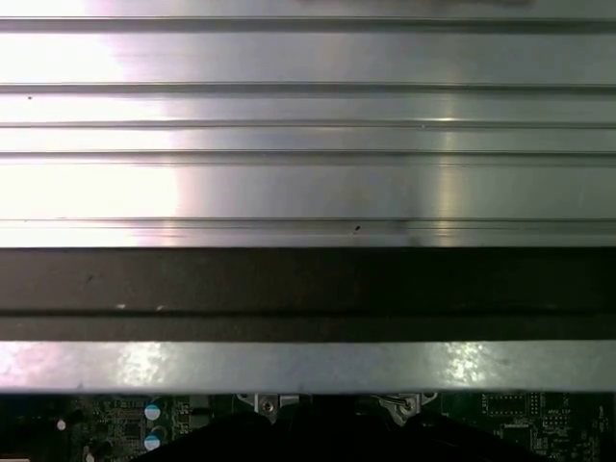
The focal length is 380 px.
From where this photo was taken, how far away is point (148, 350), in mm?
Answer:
Point (148, 350) has a depth from the camera of 48 millimeters.
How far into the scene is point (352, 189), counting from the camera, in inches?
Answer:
The z-distance from the camera to point (352, 189) is 8.9 inches.
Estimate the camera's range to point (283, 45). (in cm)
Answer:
Point (283, 45) appears at a camera distance of 21.6 centimeters.
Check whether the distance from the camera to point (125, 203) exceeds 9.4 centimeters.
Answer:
Yep
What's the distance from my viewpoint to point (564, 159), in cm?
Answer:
From where the picture was taken, point (564, 159) is about 22.6 centimeters away.
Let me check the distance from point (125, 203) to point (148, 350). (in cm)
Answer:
The distance separating point (125, 203) and point (148, 350) is roughly 19.4 centimeters.
